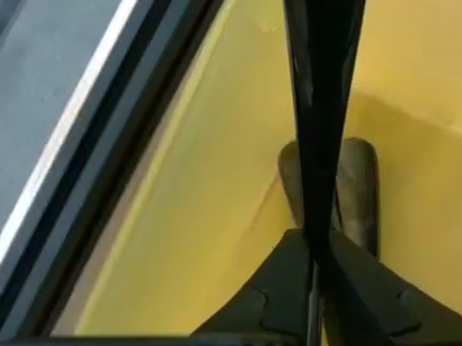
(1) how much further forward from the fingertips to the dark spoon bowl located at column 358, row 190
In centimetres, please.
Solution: Approximately 3.1 centimetres
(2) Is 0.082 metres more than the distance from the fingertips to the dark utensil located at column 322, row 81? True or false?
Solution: True
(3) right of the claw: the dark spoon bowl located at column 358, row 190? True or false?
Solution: True
